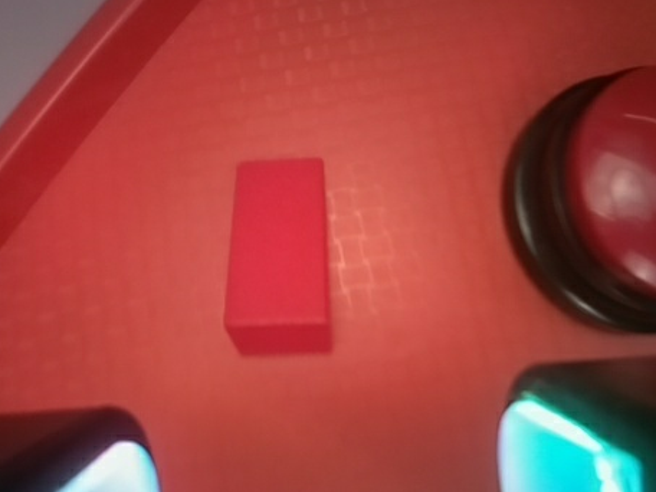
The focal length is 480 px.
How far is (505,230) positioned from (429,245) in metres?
0.03

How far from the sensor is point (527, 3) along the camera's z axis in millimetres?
173

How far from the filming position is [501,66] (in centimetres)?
16.9

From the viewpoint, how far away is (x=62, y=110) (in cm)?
15.4

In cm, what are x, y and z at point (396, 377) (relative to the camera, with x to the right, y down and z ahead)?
(2.2, 4.2, 15.1)

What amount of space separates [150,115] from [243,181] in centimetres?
4.8

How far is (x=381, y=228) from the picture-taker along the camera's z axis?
0.520 ft

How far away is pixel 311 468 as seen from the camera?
0.478ft

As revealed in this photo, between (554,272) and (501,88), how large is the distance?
0.227 ft

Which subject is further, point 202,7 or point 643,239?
point 202,7

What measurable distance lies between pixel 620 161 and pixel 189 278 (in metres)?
0.13

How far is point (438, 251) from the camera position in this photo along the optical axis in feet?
0.52

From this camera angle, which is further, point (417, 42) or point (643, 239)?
point (417, 42)

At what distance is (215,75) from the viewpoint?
0.545 feet

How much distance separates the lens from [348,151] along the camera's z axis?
16.2 cm

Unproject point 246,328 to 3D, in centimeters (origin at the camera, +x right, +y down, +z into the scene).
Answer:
(-2.2, 2.3, 13.0)

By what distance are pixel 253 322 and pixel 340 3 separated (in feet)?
0.39

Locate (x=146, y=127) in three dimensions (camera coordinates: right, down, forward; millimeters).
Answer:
(-62, -41, 163)

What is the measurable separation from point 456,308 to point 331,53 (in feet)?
0.32

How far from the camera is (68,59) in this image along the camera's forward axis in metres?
0.15
